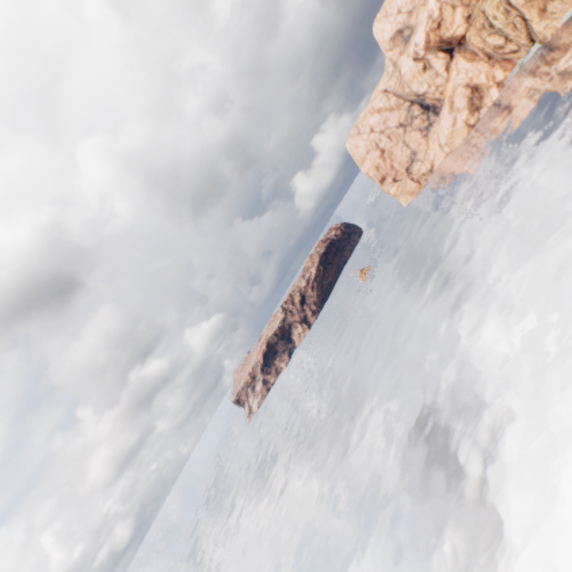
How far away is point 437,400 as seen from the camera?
57.4 meters

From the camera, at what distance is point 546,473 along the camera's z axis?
35926 mm

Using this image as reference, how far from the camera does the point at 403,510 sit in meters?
50.8

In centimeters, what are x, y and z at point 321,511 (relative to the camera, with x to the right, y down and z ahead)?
(572, 3636, 7086)

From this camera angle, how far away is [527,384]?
43653mm

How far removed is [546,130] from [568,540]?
64.2 metres

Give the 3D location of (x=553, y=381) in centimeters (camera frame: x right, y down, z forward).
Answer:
(2419, 860, 4077)

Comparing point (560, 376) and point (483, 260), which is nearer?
point (560, 376)

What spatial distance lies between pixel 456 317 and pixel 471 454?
24.4 meters

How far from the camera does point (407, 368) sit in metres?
71.5

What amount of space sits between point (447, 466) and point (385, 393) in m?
26.0

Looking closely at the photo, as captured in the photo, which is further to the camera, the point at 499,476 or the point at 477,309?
the point at 477,309

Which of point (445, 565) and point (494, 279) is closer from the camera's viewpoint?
point (445, 565)

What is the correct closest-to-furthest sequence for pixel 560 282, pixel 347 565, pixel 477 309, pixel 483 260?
1. pixel 560 282
2. pixel 347 565
3. pixel 477 309
4. pixel 483 260

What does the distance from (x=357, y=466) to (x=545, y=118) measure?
66.2m

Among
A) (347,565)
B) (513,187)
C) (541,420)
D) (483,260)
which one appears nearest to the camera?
(541,420)

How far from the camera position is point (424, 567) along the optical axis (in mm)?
42467

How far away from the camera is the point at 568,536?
31.5m

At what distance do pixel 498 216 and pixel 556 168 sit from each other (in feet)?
36.3

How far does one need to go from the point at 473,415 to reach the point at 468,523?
11.7 metres

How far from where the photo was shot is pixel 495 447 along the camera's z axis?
42.8 metres

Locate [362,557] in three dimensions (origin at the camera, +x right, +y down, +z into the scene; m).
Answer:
(9.12, 32.55, 52.98)

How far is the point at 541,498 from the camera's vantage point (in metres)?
35.1
